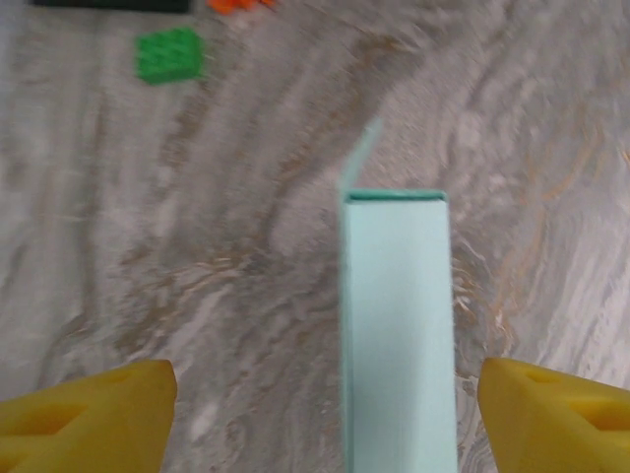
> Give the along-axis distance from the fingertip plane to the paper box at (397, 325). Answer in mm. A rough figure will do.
51 millimeters
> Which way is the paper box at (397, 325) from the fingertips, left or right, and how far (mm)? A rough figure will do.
28 millimeters to the right
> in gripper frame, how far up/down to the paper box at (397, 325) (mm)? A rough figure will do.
23 millimeters down
